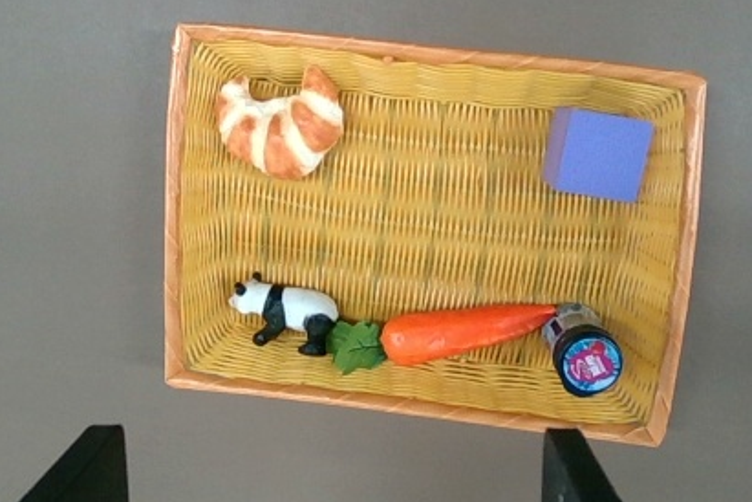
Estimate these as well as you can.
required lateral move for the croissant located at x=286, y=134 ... left
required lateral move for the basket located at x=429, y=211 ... right
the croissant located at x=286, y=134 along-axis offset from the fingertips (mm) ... 391
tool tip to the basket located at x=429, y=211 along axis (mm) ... 432
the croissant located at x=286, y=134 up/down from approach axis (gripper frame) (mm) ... up: 80
